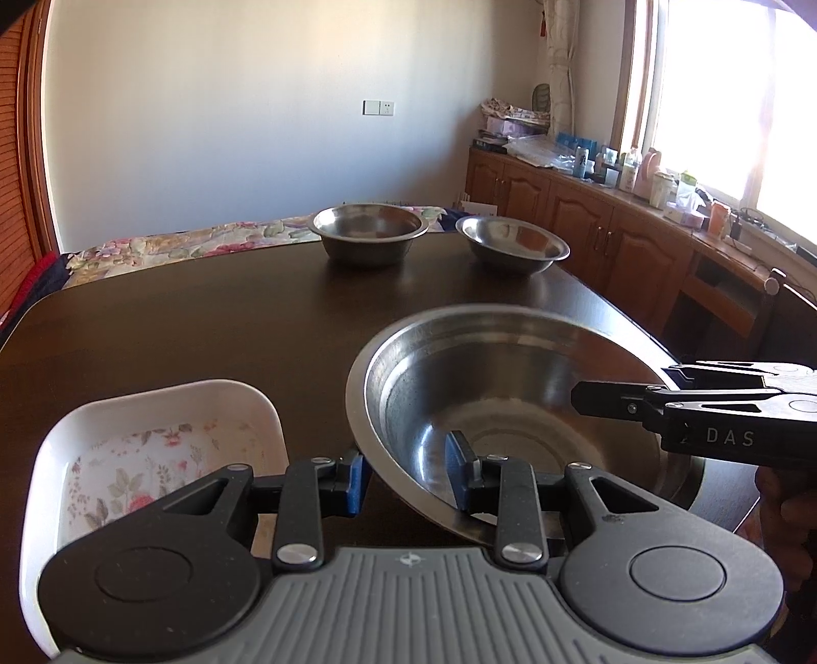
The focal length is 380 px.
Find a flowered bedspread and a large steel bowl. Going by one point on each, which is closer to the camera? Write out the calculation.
Flowered bedspread: at (117, 257), depth ≈ 95.1 cm
Large steel bowl: at (344, 240), depth ≈ 34.5 cm
Comparison: 34.5 < 95.1
Closer: large steel bowl
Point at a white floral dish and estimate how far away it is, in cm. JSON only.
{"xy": [115, 455], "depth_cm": 16.3}
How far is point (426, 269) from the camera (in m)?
0.399
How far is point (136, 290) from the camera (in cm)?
32.7
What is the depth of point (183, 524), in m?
0.062
